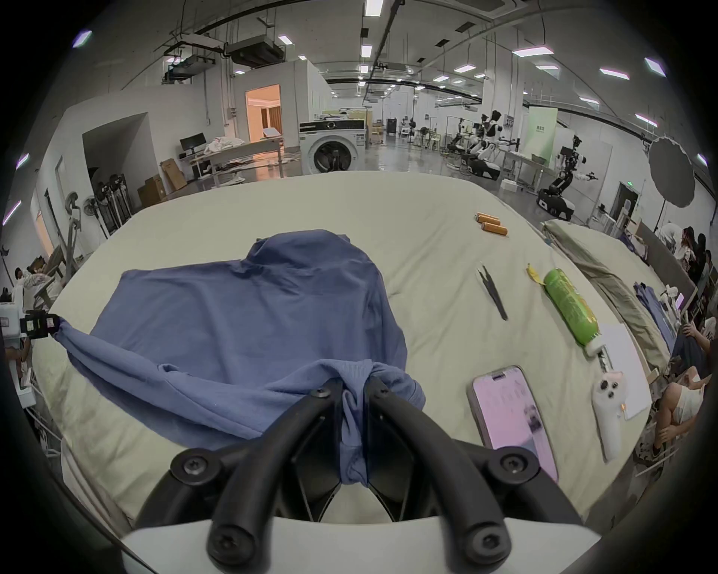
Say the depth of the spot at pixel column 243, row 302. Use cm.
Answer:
approx. 29.4 cm
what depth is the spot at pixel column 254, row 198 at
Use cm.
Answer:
approx. 65.7 cm
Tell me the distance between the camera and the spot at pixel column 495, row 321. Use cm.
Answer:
approx. 26.6 cm
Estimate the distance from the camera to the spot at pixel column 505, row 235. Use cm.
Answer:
approx. 47.3 cm
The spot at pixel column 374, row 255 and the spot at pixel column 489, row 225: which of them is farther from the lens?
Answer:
the spot at pixel column 489, row 225
